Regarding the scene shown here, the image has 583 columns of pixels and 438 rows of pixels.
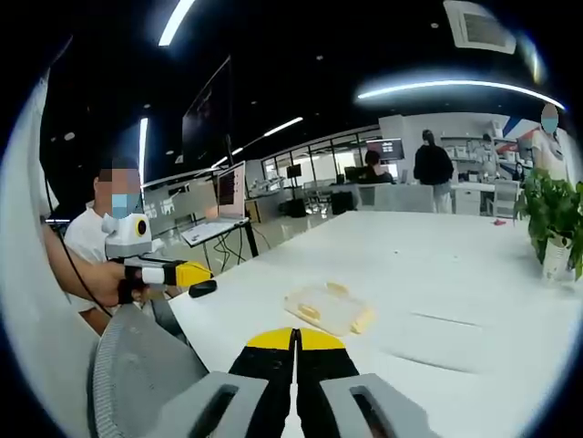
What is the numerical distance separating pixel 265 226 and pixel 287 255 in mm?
4025

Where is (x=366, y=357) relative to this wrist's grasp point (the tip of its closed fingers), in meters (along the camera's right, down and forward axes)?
(0.105, 0.137, 0.114)

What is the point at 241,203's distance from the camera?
0.759 meters

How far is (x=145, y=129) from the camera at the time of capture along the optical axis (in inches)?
82.23

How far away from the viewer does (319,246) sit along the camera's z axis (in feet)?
2.468

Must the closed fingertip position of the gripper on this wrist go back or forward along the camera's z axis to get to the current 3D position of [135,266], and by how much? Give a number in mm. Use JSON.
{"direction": "forward", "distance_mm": 53}

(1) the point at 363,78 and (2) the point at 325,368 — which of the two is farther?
(1) the point at 363,78

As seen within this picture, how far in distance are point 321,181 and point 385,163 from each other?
2989mm

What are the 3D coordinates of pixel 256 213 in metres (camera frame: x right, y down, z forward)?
(-0.984, -0.565, 5.120)

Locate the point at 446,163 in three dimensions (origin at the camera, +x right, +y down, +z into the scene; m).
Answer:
(1.921, -0.887, 1.699)

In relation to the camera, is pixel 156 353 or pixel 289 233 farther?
pixel 289 233

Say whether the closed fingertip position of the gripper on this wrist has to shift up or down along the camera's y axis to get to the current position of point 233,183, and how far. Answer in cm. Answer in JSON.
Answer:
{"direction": "up", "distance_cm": 28.5}

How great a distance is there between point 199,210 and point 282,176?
257.3cm

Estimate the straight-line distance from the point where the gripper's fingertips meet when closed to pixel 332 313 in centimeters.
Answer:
27.1

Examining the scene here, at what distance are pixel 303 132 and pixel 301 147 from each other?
472 mm

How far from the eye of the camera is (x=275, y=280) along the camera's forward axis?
1.805 ft

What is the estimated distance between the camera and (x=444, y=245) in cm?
51.6

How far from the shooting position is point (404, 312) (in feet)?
1.014

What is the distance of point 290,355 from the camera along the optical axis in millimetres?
72

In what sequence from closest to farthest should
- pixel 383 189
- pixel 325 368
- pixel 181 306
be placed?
pixel 325 368 → pixel 181 306 → pixel 383 189

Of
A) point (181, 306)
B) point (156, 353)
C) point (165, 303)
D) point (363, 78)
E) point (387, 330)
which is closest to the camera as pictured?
point (156, 353)

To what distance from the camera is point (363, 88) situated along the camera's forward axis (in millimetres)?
2877

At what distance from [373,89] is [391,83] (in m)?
0.408

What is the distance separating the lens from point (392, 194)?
1231 millimetres

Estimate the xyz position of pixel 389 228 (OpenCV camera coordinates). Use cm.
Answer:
(43.9, -2.9, 79.5)

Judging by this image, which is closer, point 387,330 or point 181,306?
point 387,330

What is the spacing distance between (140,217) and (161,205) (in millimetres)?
5057
